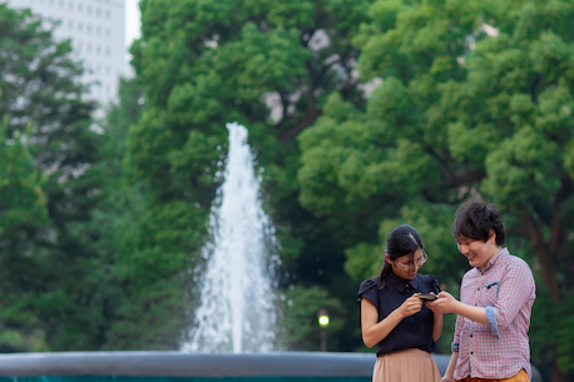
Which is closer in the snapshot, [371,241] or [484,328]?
[484,328]

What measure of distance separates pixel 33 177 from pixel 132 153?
320 centimetres

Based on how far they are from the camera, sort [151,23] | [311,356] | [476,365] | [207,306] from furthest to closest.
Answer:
[151,23] > [207,306] > [311,356] > [476,365]

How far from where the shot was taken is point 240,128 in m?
28.9

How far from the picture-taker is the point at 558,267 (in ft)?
101

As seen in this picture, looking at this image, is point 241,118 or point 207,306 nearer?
point 207,306

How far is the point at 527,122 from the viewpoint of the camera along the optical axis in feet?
81.2

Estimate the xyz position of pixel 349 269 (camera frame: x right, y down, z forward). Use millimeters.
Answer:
(1588, 2021, 27258)

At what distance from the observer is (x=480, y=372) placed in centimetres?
478

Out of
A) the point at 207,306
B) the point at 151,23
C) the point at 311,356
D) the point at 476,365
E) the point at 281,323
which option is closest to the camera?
the point at 476,365

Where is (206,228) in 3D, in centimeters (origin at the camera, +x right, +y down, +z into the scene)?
(-223, 104, 2940)

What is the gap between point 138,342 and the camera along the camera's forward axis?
100 ft

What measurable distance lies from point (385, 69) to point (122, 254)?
31.9 ft

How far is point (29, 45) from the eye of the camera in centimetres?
3530

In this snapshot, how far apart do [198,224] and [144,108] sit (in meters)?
11.5

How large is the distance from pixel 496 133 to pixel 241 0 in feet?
31.2

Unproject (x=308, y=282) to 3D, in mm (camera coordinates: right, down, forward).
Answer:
(645, 2690, 31301)

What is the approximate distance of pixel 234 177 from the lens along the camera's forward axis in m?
23.5

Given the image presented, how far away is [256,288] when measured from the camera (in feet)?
72.2

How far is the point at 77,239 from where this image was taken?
109 ft

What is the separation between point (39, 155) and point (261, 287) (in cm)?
1518

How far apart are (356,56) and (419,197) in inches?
253
